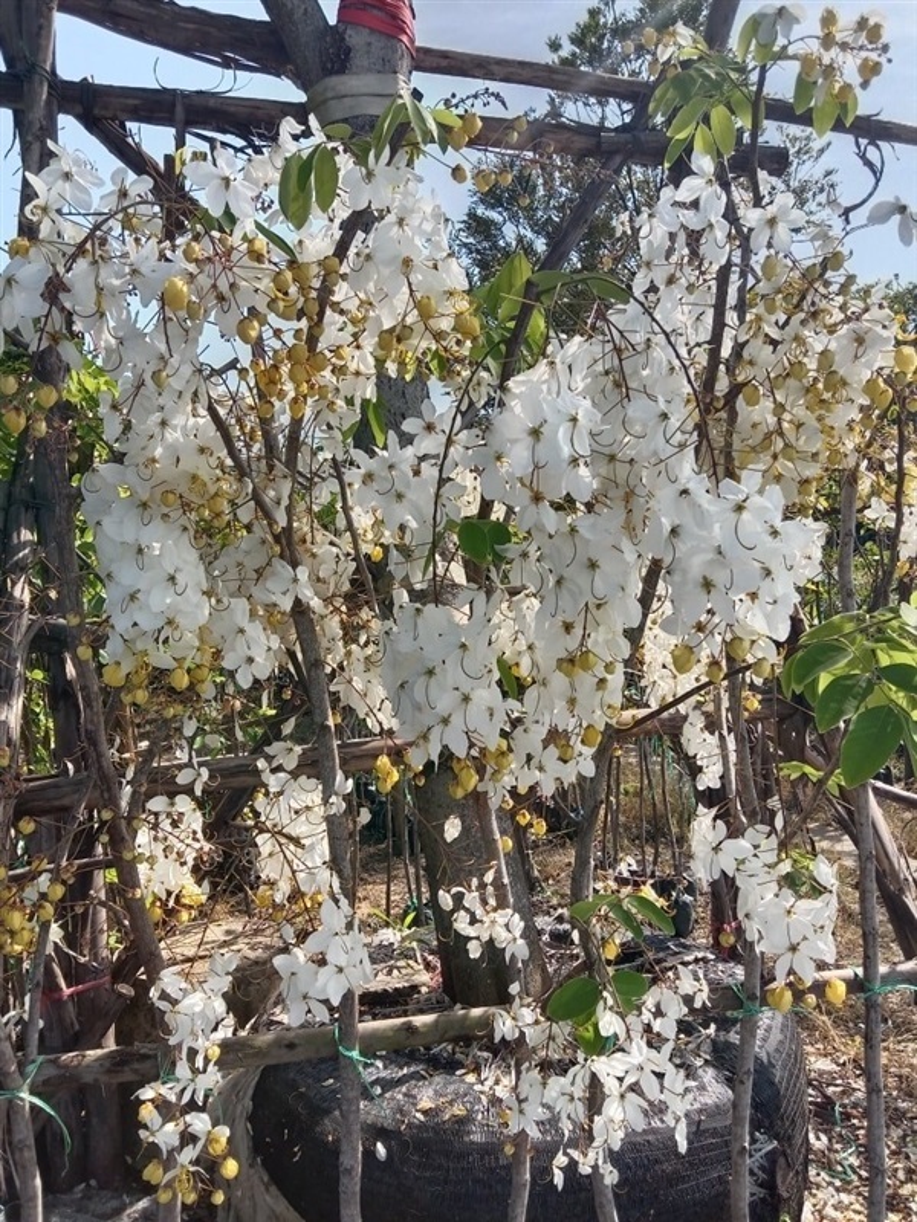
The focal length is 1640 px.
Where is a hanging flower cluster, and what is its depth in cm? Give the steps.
Position in the image: (772, 894)
Edges: (699, 808), (830, 963)
Apparent span = √((830 − 699)² + (963 − 808)²) = 203 px
Physical span ≈ 16.1 cm
Distance from the camera = focal length × physical span ÷ apparent span = 1640 × 16.1 ÷ 203 = 130.1 cm
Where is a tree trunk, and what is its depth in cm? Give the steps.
Position in the image: (462, 872)
Edges: (437, 772), (502, 1004)
Apparent span = √((502 − 437)² + (1004 − 772)²) = 241 px
Physical span ≈ 27.4 cm
Distance from the camera = focal length × physical span ÷ apparent span = 1640 × 27.4 ÷ 241 = 186.5 cm
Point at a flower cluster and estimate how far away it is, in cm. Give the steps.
Position in the image: (188, 1089)
Edges: (182, 1202), (216, 955)
Apparent span = √((216 − 182)² + (1202 − 955)²) = 249 px
Physical span ≈ 21.0 cm
Distance from the camera = focal length × physical span ÷ apparent span = 1640 × 21.0 ÷ 249 = 138.3 cm
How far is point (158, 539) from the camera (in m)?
1.234
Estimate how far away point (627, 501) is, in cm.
117.7
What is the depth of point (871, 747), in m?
1.159
